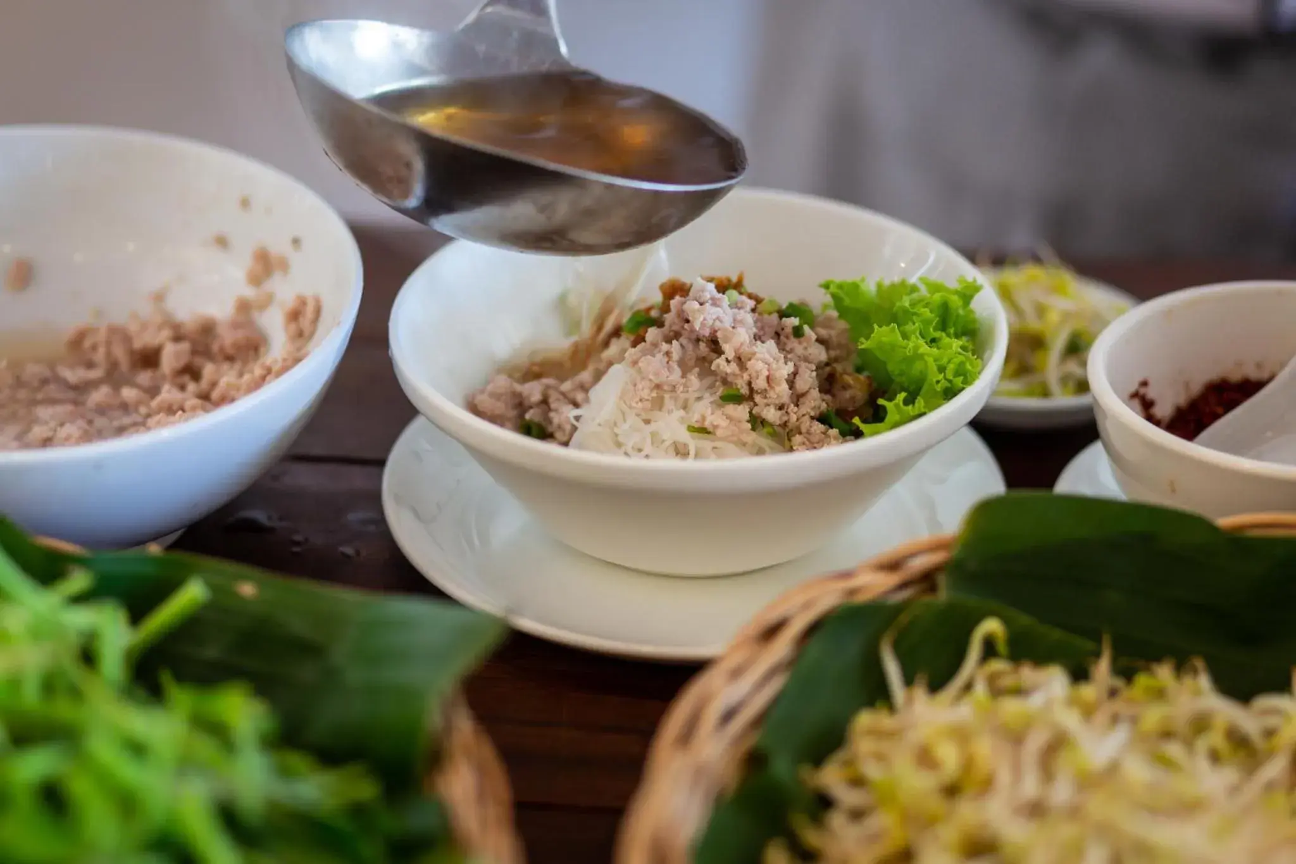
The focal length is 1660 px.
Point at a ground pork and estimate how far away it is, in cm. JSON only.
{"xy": [697, 361], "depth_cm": 46.9}
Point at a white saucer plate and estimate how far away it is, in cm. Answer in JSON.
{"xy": [610, 594], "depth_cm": 44.8}
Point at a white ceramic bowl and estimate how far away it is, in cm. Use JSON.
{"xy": [676, 495], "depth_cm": 41.1}
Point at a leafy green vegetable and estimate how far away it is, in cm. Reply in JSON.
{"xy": [910, 342], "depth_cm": 46.4}
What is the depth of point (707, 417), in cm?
45.7
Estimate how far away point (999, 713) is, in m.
0.361
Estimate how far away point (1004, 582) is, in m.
0.387
